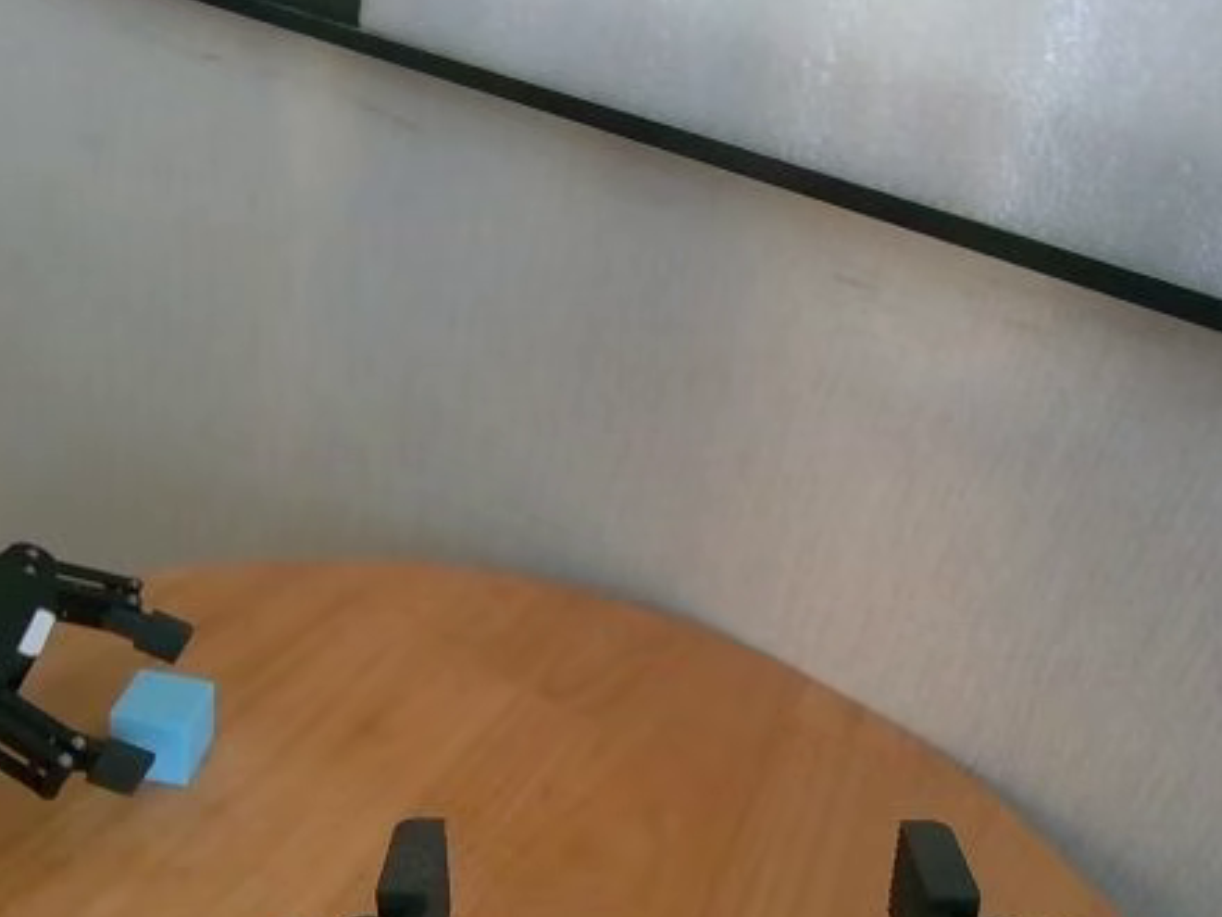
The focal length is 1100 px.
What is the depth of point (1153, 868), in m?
0.51
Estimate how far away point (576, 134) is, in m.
0.58
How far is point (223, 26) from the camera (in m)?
0.71
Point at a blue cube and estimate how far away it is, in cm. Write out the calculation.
Position in the image: (165, 709)
Edges: (151, 778), (172, 672)
Apparent size = sqrt((172 - 151)**2 + (778 - 672)**2) = 108 px
True size ~ 4.2 cm
Distance = focal length * true size / apparent size = 1100 * 4.2 / 108 = 42.8 cm
